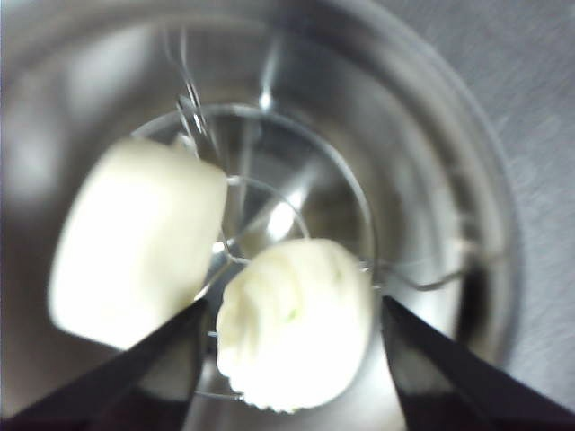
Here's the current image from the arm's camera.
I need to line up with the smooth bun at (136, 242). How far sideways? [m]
Probably 0.043 m to the left.
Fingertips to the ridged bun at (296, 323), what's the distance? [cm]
0.7 cm away.
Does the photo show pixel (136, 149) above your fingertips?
Yes.
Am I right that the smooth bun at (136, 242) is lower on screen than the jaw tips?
No.
